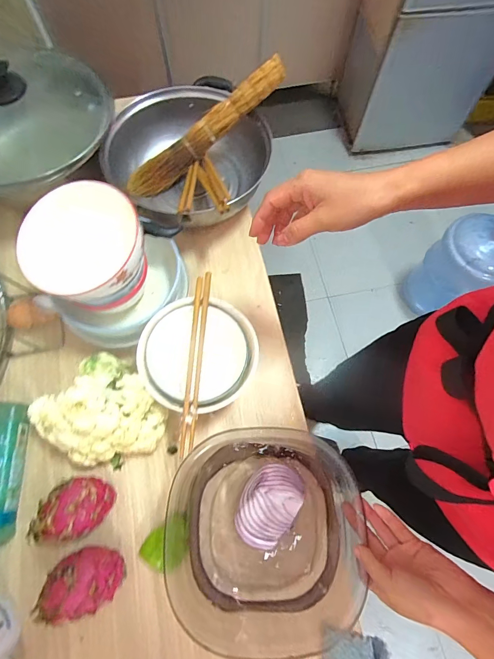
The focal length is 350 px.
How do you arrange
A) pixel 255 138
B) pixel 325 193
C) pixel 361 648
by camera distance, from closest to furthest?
1. pixel 325 193
2. pixel 361 648
3. pixel 255 138

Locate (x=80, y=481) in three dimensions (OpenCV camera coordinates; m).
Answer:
(-0.203, 0.185, 0.421)

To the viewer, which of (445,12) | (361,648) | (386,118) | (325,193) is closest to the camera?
(325,193)

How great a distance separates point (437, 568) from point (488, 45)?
1645mm

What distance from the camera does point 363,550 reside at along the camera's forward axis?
14.25 inches

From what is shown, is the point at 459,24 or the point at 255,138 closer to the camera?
the point at 255,138

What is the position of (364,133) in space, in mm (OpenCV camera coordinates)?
(500, -836, 1476)

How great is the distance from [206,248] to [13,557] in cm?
50.5

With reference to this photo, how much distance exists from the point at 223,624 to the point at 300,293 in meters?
1.122

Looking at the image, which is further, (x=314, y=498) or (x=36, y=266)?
(x=314, y=498)

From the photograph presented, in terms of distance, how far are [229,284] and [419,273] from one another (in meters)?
1.016

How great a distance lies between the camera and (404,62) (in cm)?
122.4

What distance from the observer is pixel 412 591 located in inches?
12.42

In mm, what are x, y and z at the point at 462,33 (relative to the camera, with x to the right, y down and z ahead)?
(714, -979, 1146)

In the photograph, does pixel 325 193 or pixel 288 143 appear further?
pixel 288 143

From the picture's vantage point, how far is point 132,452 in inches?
18.05

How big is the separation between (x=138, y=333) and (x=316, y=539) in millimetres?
357

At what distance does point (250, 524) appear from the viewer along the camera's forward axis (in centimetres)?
39.5

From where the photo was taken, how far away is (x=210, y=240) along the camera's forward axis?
591 millimetres

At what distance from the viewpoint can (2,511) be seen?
16.47 inches

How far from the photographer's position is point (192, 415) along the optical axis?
415mm

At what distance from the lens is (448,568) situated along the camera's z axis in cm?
31.7

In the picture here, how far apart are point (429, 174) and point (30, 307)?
0.520 meters
